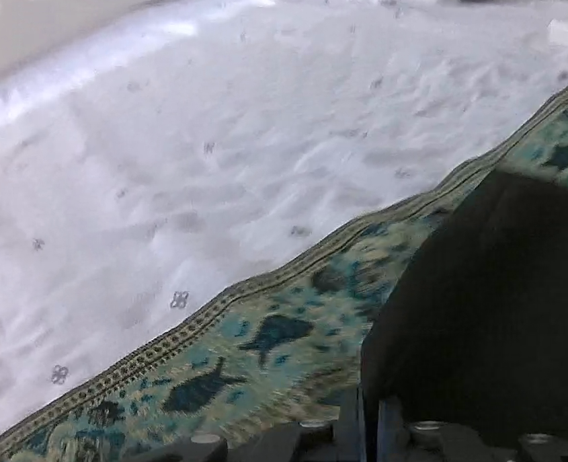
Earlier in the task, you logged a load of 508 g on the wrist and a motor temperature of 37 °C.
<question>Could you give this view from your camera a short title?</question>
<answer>Textiles Beneath the Gripper</answer>
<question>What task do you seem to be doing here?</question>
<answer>I seem to be handling or folding a piece of dark material.</answer>
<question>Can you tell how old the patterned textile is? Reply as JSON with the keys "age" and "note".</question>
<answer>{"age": null, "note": "The textile's age can't be told from the photo."}</answer>
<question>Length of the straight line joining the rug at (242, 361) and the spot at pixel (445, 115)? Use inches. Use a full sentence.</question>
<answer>The estimated distance from the spot at pixel (445, 115) to the rug at (242, 361) is 9.5 inches.</answer>
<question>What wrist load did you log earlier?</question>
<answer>508 g</answer>
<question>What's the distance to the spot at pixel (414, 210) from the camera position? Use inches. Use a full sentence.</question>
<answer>In this image, the depth of the spot at pixel (414, 210) is roughly 11.1 inches.</answer>
